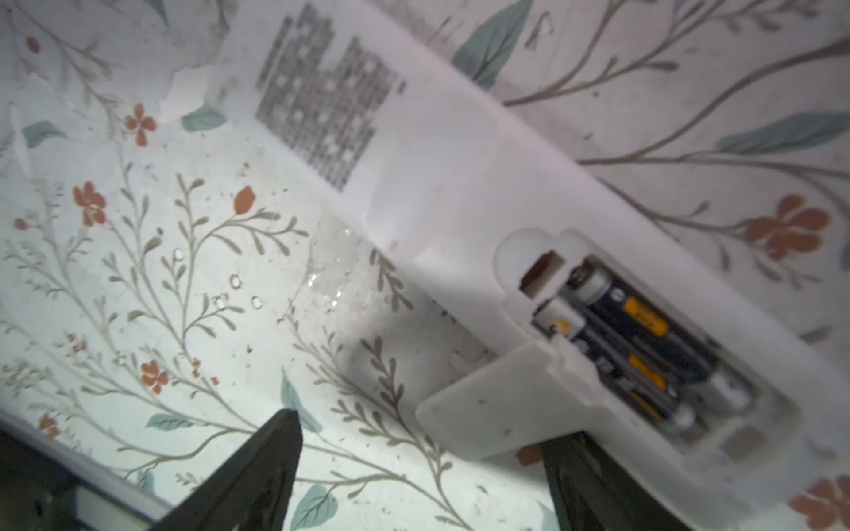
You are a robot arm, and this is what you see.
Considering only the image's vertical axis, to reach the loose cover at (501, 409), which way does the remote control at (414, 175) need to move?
down
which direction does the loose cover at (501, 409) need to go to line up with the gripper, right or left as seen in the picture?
left
